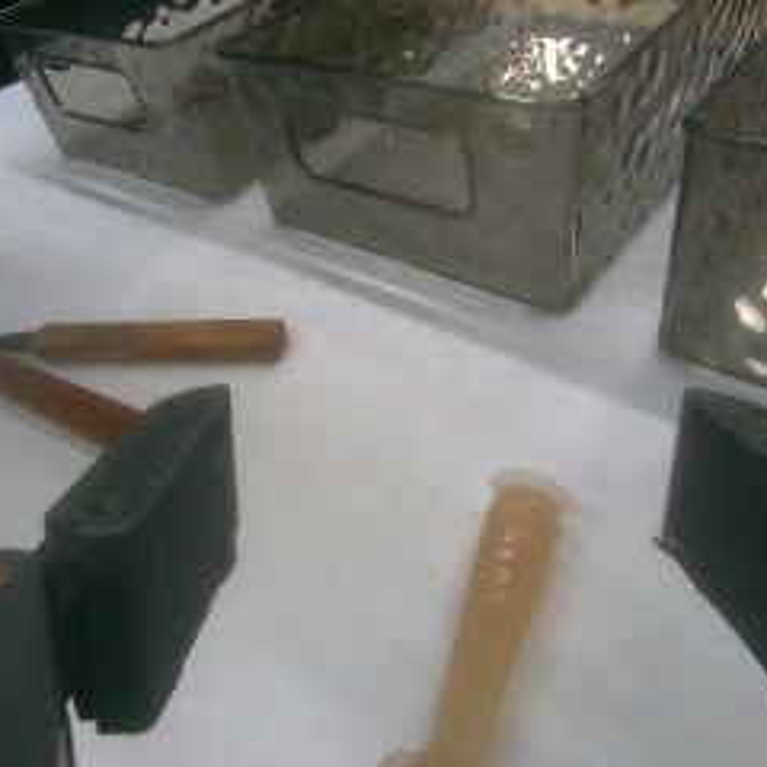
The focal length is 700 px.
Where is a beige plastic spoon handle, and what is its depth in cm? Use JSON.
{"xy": [519, 532], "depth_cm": 17.8}
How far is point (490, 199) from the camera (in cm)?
22.5
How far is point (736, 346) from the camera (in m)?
0.201
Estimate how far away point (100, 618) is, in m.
0.067
